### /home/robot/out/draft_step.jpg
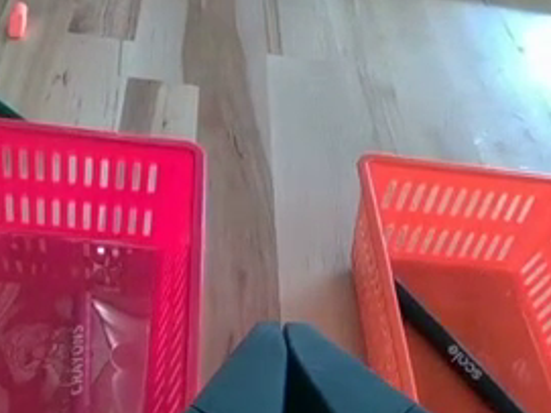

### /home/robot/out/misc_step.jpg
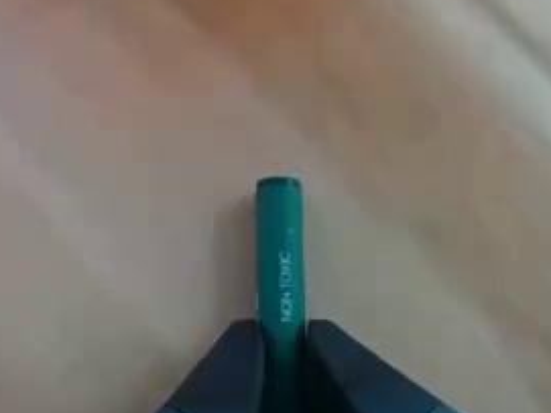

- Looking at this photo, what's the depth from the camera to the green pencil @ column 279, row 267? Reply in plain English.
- Roughly 0.104m from the viewpoint.
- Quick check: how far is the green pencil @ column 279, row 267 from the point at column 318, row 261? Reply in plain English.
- Close to 0.013m.
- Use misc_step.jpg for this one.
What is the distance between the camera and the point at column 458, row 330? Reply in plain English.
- 0.115m.
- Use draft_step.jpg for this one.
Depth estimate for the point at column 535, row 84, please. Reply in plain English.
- I'd say 0.500m.
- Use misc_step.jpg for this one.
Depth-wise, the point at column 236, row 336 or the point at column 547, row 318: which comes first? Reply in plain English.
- That would be the point at column 236, row 336.
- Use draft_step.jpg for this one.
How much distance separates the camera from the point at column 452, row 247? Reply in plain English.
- Its depth is about 0.342m.
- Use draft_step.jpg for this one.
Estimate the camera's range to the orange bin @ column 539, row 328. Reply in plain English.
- Estimated at 0.327m.
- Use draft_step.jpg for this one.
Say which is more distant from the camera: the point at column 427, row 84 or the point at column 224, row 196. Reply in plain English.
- It's the point at column 427, row 84.
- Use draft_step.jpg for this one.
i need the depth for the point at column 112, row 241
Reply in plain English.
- It's roughly 0.305m from the lens.
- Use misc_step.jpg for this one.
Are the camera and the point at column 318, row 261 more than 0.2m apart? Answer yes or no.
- No
